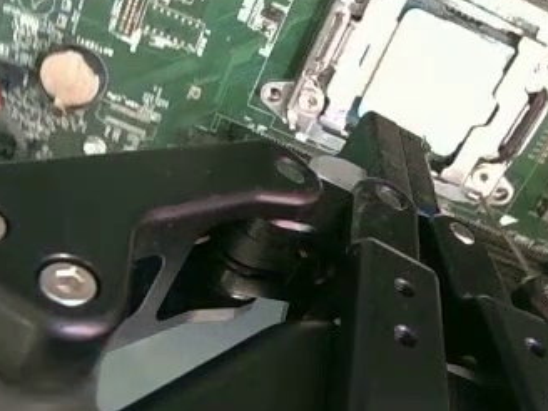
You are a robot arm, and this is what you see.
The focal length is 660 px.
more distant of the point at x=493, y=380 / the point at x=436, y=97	The point at x=436, y=97.
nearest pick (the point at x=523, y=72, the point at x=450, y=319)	The point at x=450, y=319.
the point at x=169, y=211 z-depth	3.7 in.
